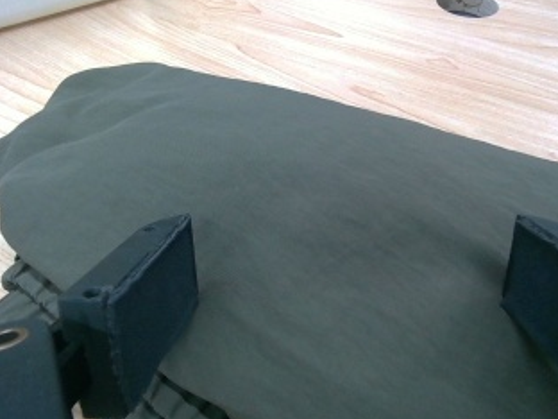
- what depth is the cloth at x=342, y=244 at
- 0.124 m
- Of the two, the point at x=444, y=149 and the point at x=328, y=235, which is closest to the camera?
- the point at x=328, y=235
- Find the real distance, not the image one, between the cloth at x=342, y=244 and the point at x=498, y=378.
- 0.056 m
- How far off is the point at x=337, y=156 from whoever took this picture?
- 0.159 m
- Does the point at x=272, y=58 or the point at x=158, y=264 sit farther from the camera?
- the point at x=272, y=58
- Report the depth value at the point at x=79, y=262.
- 0.126 m
